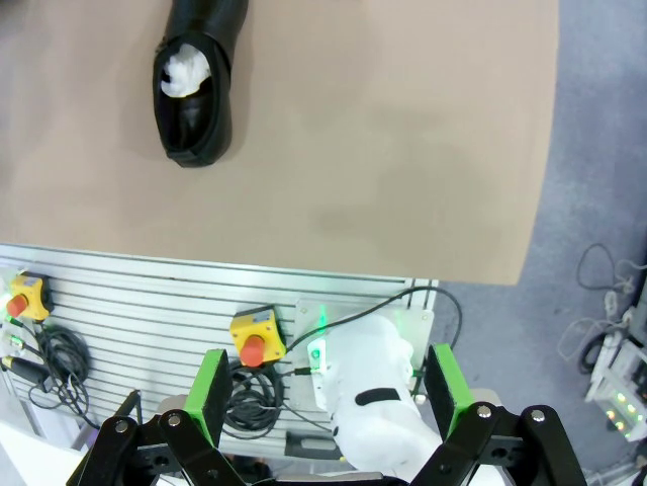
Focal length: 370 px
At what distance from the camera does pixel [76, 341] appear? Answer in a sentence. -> Pixel [76, 341] has a depth from the camera of 62.9 centimetres.
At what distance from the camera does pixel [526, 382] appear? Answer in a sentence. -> Pixel [526, 382] has a depth from the camera of 164.2 centimetres.
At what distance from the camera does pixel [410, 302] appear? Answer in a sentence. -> Pixel [410, 302] has a depth from the camera of 62.0 centimetres.
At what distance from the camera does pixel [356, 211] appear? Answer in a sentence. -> Pixel [356, 211] has a depth from the camera of 42.8 centimetres.
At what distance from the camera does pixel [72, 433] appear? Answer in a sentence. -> Pixel [72, 433] has a depth from the camera of 90.8 centimetres.
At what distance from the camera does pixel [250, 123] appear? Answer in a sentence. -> Pixel [250, 123] has a depth from the camera of 39.0 centimetres.
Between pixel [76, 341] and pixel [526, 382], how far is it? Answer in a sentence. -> In the real scene, pixel [526, 382] and pixel [76, 341] are separated by 194.2 centimetres, point to point.
